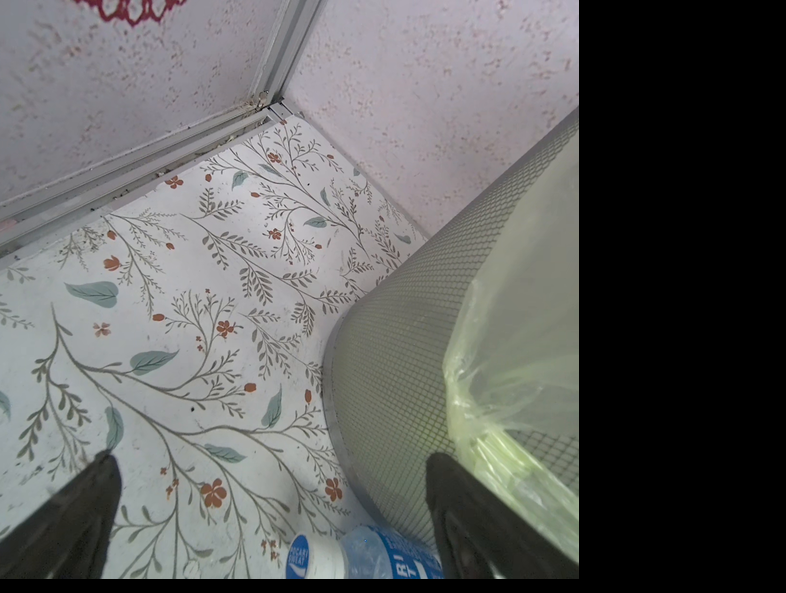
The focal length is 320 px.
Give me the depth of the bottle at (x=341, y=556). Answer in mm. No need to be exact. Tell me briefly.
178 millimeters, roughly.
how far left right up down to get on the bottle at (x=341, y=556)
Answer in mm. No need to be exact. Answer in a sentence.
33 millimeters right and 116 millimeters down should do it.
